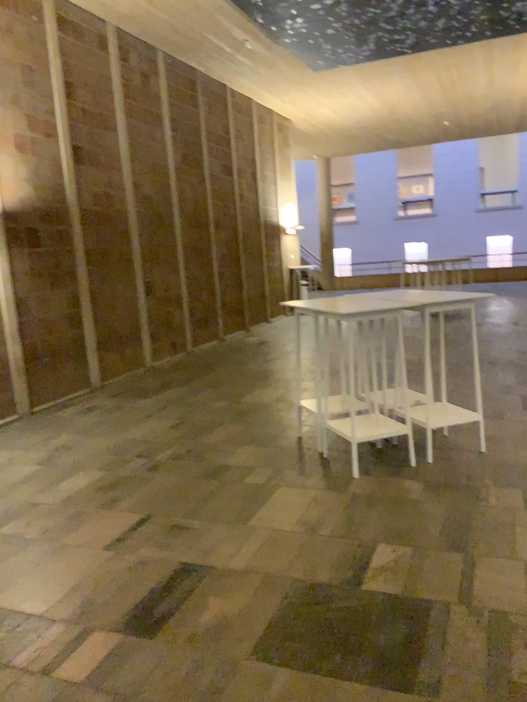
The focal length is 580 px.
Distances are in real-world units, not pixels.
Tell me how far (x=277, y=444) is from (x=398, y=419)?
1.00 m

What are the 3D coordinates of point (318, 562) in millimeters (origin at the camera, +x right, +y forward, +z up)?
(288, 2994, -1125)

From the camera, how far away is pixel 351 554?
305 centimetres

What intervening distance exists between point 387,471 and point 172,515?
153 cm

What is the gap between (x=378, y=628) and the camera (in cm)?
245

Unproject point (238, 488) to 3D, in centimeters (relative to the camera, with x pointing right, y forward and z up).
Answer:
(-16, 403, -100)

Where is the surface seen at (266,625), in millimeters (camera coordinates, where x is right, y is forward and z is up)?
(17, 2516, -1218)

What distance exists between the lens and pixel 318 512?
356 centimetres

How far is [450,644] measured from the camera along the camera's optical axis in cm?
232

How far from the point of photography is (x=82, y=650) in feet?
8.05

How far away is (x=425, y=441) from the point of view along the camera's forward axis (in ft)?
15.0

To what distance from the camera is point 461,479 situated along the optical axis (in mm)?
3902

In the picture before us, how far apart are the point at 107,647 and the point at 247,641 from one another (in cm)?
59

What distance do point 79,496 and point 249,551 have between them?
4.97 feet

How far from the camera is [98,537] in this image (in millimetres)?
3445

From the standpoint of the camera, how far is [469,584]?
270 centimetres
